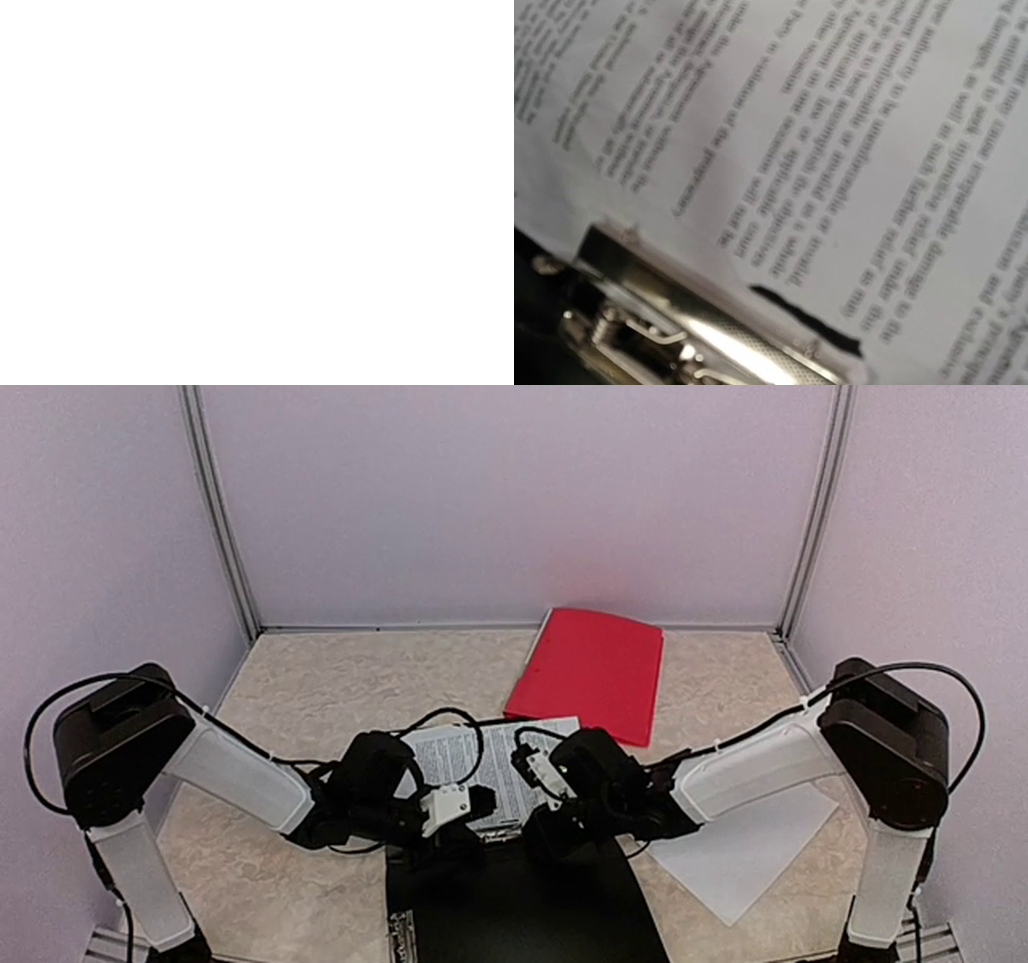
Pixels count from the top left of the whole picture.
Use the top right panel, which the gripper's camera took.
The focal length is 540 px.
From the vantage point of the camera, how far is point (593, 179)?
0.443ft

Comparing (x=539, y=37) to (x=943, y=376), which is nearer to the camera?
(x=943, y=376)

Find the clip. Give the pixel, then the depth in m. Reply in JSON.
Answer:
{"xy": [736, 359], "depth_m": 0.112}

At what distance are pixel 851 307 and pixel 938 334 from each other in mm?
18

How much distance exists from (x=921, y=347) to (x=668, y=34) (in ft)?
0.31

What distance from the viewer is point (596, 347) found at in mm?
121

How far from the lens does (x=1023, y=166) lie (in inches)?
4.08

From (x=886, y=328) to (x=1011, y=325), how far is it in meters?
0.02

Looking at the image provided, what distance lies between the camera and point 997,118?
0.352 feet

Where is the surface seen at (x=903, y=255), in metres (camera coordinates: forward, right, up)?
(0.108, 0.026, -0.012)

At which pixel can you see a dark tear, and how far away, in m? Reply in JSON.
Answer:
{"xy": [805, 318], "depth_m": 0.111}

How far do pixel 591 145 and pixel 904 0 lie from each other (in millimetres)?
83

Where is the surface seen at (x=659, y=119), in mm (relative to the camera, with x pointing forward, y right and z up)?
(132, -27, 17)

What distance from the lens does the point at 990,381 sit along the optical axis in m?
0.10

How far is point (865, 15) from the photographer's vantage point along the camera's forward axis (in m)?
0.12

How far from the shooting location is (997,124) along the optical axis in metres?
0.11

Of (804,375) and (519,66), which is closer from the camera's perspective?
(804,375)

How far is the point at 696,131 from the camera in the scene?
12.8 centimetres
